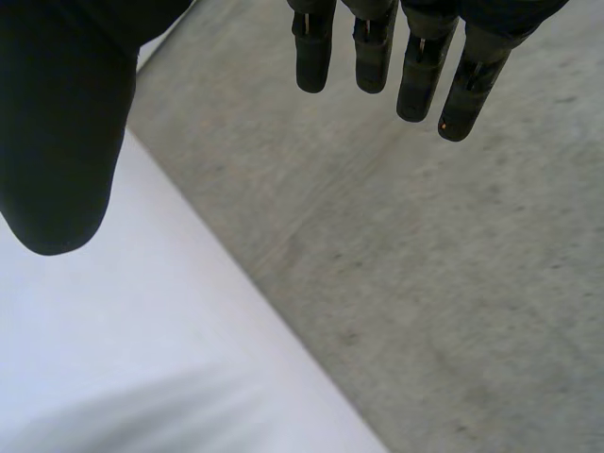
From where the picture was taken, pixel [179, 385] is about 13in away.
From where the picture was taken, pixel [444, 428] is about 21in away.
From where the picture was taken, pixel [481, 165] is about 23in away.
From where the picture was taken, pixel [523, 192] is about 22in away.
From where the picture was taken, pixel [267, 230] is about 28in away.
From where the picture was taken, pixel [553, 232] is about 21in away.
